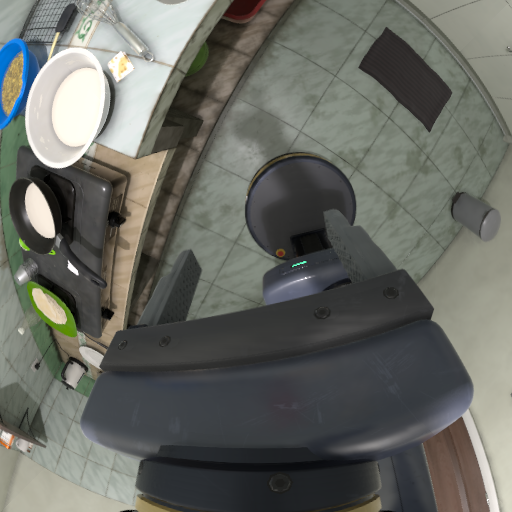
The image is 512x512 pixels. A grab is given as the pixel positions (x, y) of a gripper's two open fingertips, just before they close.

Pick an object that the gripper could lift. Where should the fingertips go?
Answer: [[125, 47], [141, 31]]

